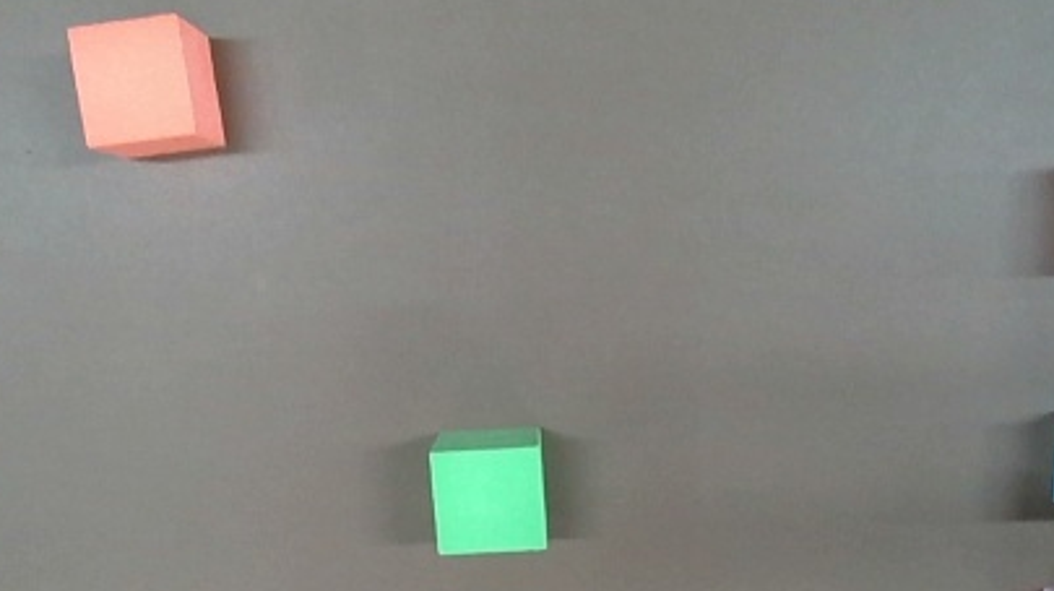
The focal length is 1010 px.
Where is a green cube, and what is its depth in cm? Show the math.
Location: (487, 488)
Opposite edges: (484, 432), (492, 554)
Size in pixels = √((492 - 484)² + (554 - 432)²) = 122 px
Actual size ≈ 7.0 cm
Depth = focal length · actual size / size in pixels = 1010 · 7.0 / 122 = 58.0 cm
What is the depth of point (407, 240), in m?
0.60
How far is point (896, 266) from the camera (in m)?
0.60
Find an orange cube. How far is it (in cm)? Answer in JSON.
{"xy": [144, 87], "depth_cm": 52.9}
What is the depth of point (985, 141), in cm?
58.2
